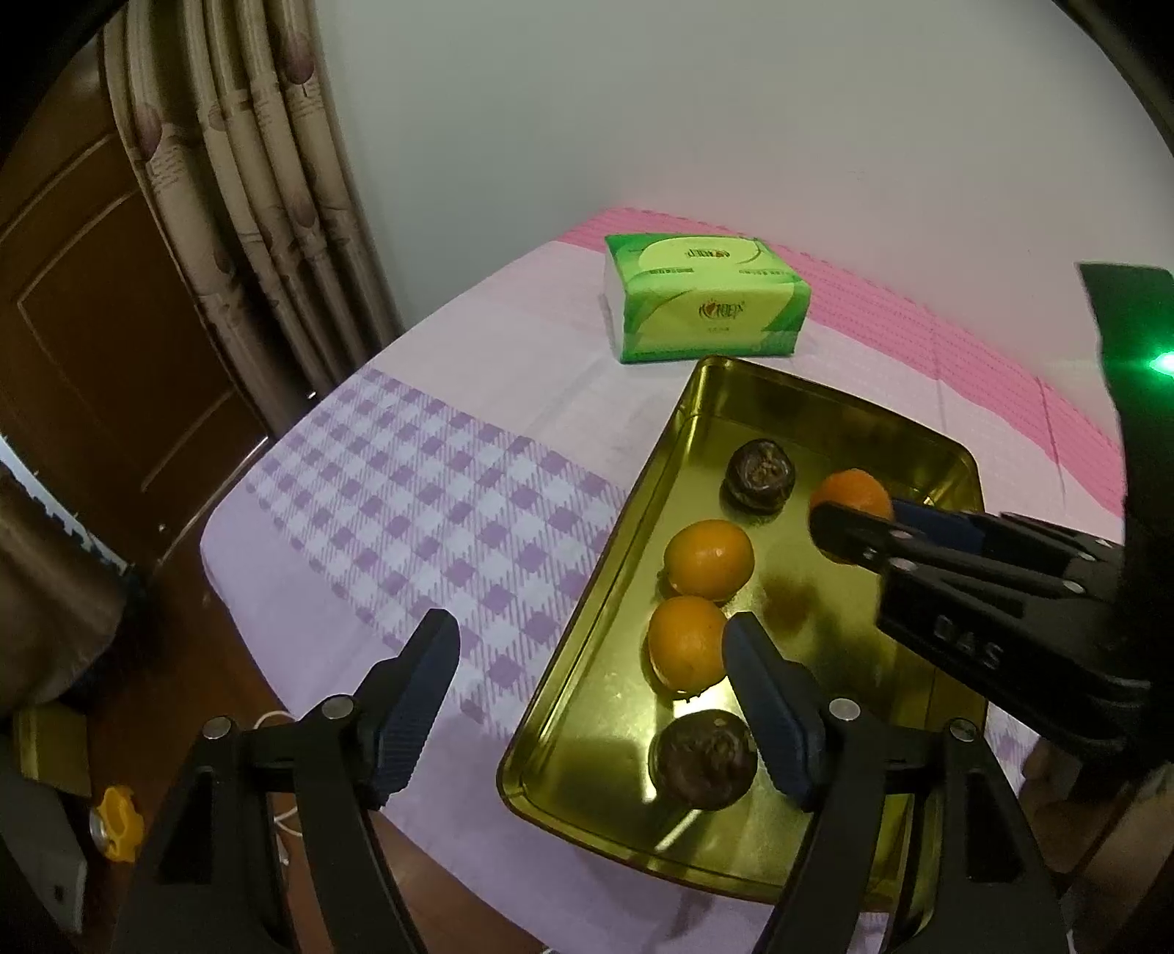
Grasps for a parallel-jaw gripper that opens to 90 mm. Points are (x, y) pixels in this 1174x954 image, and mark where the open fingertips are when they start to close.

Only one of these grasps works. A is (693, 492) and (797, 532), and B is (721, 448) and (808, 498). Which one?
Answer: B

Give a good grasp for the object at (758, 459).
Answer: [[710, 462], [806, 505]]

